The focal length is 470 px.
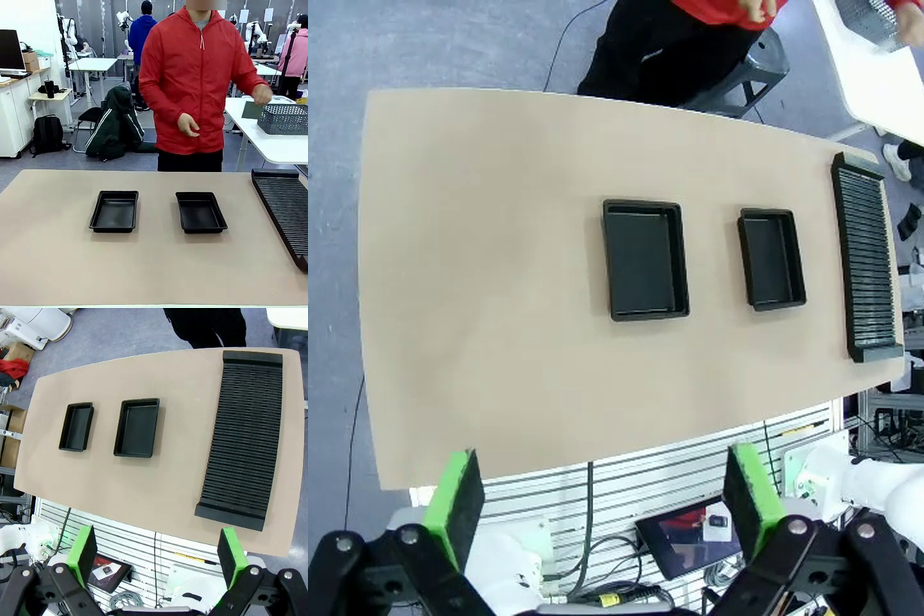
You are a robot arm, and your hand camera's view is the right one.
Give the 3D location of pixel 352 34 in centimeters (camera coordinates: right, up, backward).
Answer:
(-97.4, 102.9, -130.8)

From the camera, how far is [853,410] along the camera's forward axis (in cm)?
210.7

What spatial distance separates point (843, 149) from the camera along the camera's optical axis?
100.6 cm

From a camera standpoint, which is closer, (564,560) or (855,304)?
(564,560)

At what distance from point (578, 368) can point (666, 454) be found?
331mm

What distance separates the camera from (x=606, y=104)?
0.746 metres

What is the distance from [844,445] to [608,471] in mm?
673

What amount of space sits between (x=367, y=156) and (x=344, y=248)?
89.7cm

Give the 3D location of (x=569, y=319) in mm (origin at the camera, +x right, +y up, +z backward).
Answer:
(-70, -18, -693)

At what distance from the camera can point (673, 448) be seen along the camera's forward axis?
2.971 feet

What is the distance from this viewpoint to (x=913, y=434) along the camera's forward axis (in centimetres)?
212.6

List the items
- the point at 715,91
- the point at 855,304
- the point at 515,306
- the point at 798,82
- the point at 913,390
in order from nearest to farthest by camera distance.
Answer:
the point at 515,306, the point at 855,304, the point at 715,91, the point at 913,390, the point at 798,82

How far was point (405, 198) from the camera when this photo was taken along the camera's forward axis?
1.974ft

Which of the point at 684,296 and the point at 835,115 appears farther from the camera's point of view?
the point at 835,115

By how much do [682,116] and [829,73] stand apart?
228.5 centimetres

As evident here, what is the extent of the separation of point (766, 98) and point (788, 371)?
1814 millimetres

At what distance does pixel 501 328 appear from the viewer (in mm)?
649

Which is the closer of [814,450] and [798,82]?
[814,450]

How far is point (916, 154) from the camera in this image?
2562 mm

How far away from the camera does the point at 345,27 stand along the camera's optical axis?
4.252 ft

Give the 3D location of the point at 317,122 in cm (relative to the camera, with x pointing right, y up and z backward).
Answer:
(-102.2, 64.5, -126.9)

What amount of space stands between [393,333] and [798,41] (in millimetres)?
2775

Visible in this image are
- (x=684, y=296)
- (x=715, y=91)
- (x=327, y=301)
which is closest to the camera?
(x=684, y=296)
